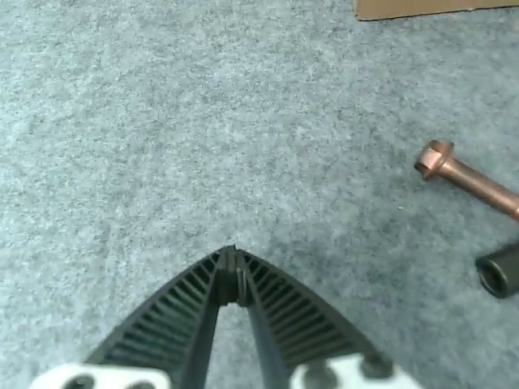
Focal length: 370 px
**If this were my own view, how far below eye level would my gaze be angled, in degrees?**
67

